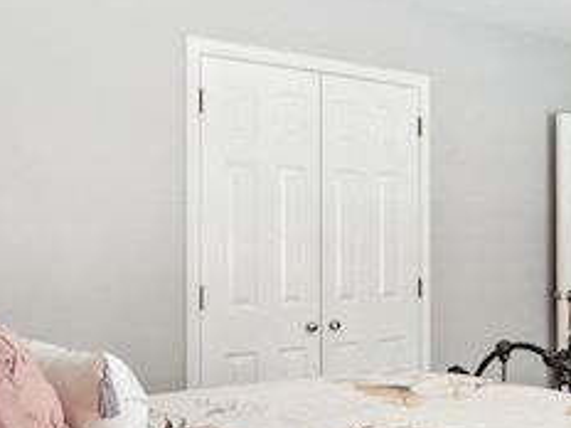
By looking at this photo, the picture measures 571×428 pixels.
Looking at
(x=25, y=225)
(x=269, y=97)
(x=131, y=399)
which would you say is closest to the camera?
(x=131, y=399)

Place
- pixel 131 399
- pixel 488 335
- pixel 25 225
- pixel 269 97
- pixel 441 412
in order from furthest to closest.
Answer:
pixel 488 335 → pixel 269 97 → pixel 25 225 → pixel 441 412 → pixel 131 399

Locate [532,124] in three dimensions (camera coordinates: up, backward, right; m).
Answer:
(0.50, -4.10, 1.39)

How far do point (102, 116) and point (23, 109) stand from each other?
0.28 meters

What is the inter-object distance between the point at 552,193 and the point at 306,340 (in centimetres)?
176

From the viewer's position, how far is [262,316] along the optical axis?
3.26m

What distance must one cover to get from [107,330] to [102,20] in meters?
1.17

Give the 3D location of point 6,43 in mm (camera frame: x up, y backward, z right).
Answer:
(594, -2780, -961)

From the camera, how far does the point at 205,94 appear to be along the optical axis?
3.15m

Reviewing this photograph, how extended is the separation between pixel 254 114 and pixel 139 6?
0.62 metres

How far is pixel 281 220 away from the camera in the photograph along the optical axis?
10.9 feet

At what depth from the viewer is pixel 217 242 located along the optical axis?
3160 mm

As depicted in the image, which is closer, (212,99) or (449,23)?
(212,99)

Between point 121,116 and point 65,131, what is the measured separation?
22 centimetres

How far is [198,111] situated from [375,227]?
1002mm

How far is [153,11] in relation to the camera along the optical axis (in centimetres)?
306

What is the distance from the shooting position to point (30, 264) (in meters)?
2.80

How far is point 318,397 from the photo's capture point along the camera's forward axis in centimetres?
200

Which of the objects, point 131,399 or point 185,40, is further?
point 185,40

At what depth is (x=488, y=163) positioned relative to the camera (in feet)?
12.9

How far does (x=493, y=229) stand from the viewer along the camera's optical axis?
394 centimetres

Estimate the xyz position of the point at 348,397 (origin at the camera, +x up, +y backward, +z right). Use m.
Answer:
(-0.49, -1.98, 0.17)

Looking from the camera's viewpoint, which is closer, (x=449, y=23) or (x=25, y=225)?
(x=25, y=225)
